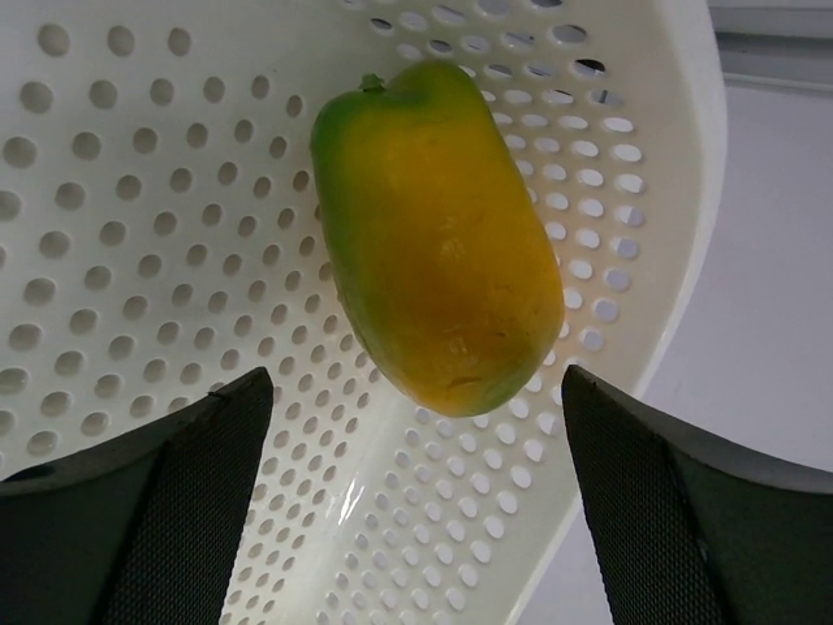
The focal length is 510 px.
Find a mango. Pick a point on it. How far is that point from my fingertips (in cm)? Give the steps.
Where the fingertips would meet: pixel (414, 377), depth ≈ 14.9 cm
Mango: pixel (447, 276), depth ≈ 12.6 cm
Ahead = object depth − fingertip depth = 12.6 − 14.9 = -2.3 cm
Right of the fingertips ≈ 0.8 cm
Down from the fingertips ≈ -2.8 cm
Distance = √(ahead² + right² + down²) = √((-2.3)² + 0.8² + (-2.8)²) = 3.7 cm
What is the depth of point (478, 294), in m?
0.129
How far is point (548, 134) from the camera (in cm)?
14.9
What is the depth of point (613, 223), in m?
0.155
